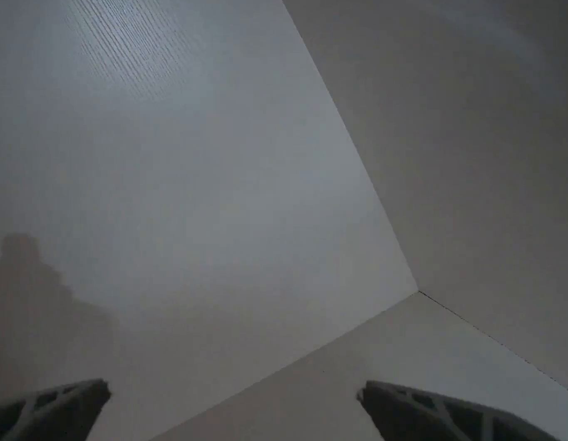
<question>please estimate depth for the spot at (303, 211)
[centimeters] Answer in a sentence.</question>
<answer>The spot at (303, 211) has a depth from the camera of 48.0 cm.</answer>
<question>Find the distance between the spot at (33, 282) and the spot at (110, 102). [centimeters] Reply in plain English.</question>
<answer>Straight-line distance, the spot at (33, 282) to the spot at (110, 102): 22.3 cm.</answer>
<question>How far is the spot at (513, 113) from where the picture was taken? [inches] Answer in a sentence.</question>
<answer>Seen from the camera, the spot at (513, 113) lies at a depth of 8.9 in.</answer>
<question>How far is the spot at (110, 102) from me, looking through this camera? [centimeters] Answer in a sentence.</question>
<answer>From the lens, the spot at (110, 102) is about 41.7 cm away.</answer>
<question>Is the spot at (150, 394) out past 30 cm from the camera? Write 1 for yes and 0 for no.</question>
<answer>1</answer>
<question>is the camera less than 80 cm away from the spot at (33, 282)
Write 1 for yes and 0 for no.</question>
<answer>1</answer>
